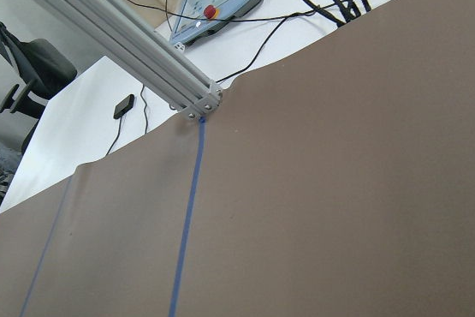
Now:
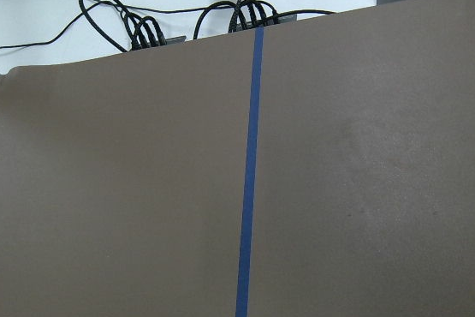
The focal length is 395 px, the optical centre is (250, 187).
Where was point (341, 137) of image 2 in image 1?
out of view
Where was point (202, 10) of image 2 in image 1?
out of view
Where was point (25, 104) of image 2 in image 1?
[253, 104]
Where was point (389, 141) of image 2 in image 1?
out of view
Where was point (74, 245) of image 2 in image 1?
[352, 216]
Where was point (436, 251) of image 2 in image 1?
out of view
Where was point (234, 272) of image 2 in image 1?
out of view
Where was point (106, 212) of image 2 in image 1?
[380, 174]
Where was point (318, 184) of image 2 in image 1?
out of view
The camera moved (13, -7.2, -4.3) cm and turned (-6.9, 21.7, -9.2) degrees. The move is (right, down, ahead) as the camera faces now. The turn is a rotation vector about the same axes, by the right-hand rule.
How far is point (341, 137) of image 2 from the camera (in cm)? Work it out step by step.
Same point in image 1: out of view, so can't triangulate
Depth ≈ 36.6 cm
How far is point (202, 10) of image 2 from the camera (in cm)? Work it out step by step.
Same point in image 1: out of view, so can't triangulate
Depth ≈ 64.8 cm
